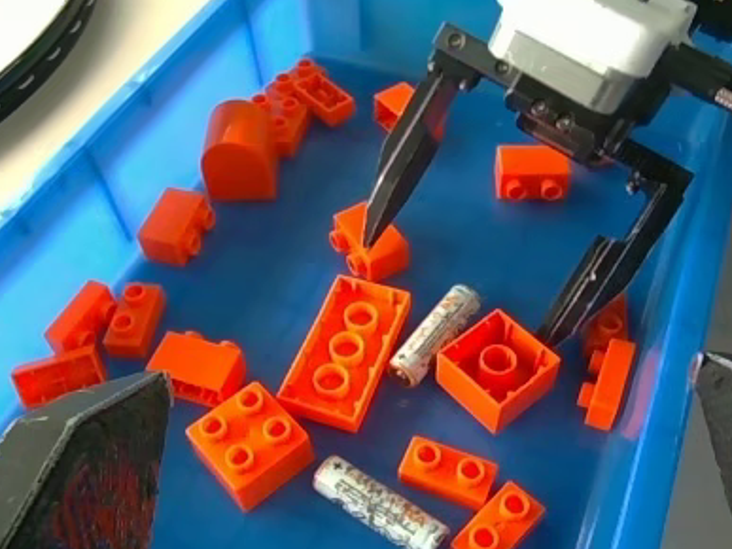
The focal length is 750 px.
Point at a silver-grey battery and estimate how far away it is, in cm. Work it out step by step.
Position in the image: (339, 481)
Endpoints: (318, 468), (437, 545)
Apparent size = √((437 - 318)² + (545 - 468)²) = 142 px
Real size ≈ 4.5 cm
Depth = focal length · real size / apparent size = 750 · 4.5 / 142 = 23.8 cm
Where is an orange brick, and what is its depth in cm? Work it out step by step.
Position in the image: (250, 443)
Endpoints: (221, 406), (282, 483)
Apparent size = √((282 - 221)² + (483 - 406)²) = 98 px
Real size ≈ 3.3 cm
Depth = focal length · real size / apparent size = 750 · 3.3 / 98 = 25.3 cm
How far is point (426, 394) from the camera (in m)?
0.27
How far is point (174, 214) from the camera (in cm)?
30.4
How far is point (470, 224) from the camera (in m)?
0.32
